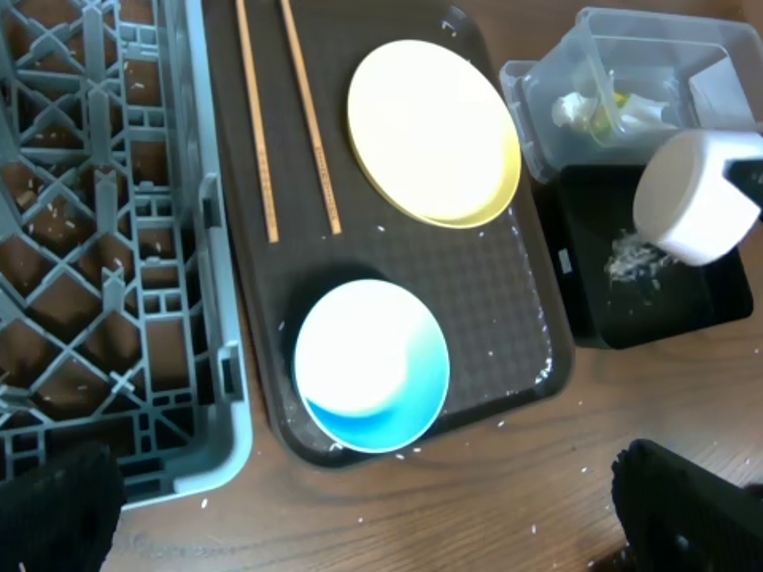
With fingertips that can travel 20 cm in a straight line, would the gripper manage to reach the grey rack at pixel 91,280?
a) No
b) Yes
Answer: a)
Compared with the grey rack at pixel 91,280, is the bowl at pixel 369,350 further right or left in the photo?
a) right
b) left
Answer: a)
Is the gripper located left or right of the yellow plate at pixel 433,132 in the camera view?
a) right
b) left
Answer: b)
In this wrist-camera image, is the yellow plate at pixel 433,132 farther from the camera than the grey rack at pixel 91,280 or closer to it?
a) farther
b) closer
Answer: a)
